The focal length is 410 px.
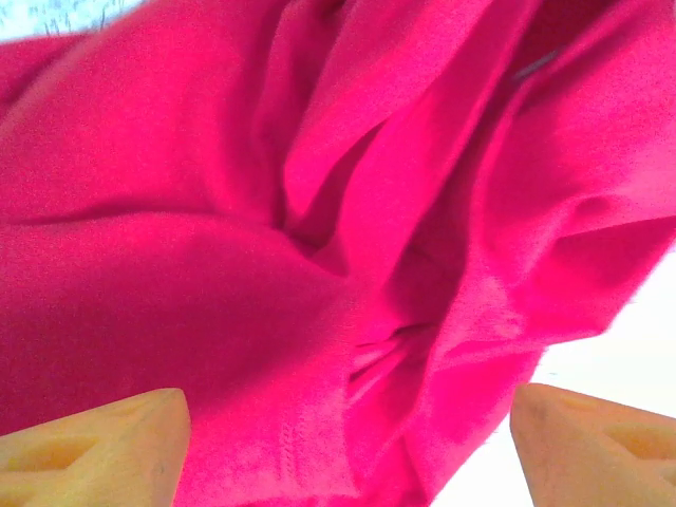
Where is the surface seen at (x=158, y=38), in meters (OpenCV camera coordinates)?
(-0.077, -0.091, 0.171)

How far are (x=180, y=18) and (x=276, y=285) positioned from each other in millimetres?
121

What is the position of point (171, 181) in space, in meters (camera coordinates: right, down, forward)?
(-0.075, -0.032, 0.181)

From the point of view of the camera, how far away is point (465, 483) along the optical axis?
218 mm

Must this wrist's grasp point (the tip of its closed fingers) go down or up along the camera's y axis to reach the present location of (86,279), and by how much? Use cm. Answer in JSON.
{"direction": "up", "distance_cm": 2.5}

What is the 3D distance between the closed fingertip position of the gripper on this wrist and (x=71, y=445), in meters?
0.054

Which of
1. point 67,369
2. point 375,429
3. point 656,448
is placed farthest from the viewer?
point 375,429

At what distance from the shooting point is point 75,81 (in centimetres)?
16.4

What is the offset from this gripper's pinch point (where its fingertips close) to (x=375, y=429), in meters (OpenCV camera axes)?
(0.014, 0.049, 0.100)

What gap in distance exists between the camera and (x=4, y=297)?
15.1cm

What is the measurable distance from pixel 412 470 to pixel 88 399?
15.2cm

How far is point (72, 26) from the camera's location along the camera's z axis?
201mm

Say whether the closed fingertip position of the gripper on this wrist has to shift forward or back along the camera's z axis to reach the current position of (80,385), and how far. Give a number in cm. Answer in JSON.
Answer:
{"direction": "forward", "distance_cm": 5.9}

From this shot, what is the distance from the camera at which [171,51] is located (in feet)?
0.570

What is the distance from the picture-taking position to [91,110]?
16.5cm

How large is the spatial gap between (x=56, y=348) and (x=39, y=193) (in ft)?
0.200

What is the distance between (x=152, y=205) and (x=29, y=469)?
0.129 metres

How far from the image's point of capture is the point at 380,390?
200 mm

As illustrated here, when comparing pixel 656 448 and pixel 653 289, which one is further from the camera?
pixel 653 289

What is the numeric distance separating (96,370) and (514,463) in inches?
8.46

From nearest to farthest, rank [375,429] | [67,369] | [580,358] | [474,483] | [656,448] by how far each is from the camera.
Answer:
[656,448]
[67,369]
[375,429]
[474,483]
[580,358]

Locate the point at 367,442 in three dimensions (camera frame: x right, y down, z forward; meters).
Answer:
(0.012, 0.088, 0.192)

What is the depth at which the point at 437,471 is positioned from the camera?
0.200 meters

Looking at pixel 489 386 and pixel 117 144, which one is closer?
pixel 117 144

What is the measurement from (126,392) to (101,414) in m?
0.087

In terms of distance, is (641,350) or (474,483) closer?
(474,483)

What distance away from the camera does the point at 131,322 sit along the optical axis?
161mm
